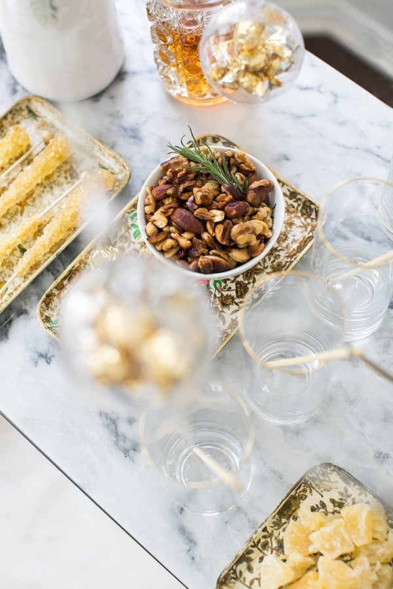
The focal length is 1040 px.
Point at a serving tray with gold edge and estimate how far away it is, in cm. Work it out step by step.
Position in the image: (216, 288)
Endpoints: (47, 290), (312, 235)
Apparent span = √((312 - 47)² + (290 - 235)²) = 271 px
Real span ≈ 22.3 cm
Depth = focal length · real span / apparent span = 1040 · 22.3 / 271 = 85.6 cm
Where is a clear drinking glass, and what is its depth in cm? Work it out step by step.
Position in the image: (285, 338)
Endpoints: (282, 423), (295, 271)
Apparent span = √((295 - 282)² + (423 - 271)²) = 153 px
Real span ≈ 11.5 cm
Depth = focal length · real span / apparent span = 1040 · 11.5 / 153 = 78.2 cm
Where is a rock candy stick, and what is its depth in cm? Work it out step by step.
Position in the image: (51, 235)
Endpoints: (18, 275), (79, 194)
Apparent span = √((79 - 18)² + (275 - 194)²) = 101 px
Real span ≈ 8.5 cm
Depth = focal length · real span / apparent span = 1040 · 8.5 / 101 = 87.5 cm
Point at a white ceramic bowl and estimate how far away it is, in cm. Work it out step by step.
Position in the image: (242, 267)
Endpoints: (141, 233), (283, 213)
Apparent span = √((283 - 141)² + (233 - 213)²) = 143 px
Real span ≈ 11.4 cm
Depth = focal length · real span / apparent span = 1040 · 11.4 / 143 = 82.9 cm
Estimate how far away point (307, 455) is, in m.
0.808
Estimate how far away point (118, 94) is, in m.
0.955
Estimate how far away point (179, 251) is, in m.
0.817
